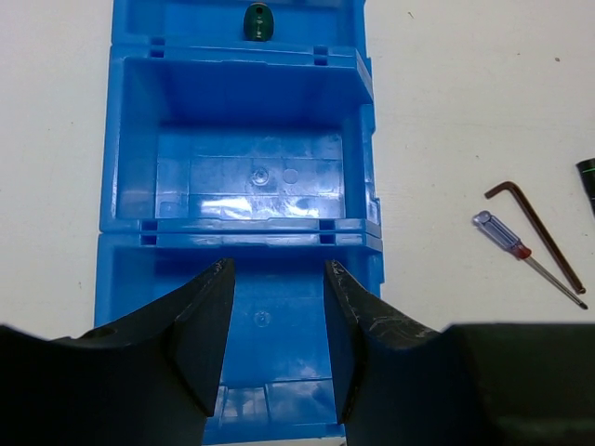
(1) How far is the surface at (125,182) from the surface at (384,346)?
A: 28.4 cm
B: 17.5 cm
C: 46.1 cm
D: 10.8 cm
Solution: A
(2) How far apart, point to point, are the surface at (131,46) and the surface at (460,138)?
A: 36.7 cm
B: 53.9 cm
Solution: A
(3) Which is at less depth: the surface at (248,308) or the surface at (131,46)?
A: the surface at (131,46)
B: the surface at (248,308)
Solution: A
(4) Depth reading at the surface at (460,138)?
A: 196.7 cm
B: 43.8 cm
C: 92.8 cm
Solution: B
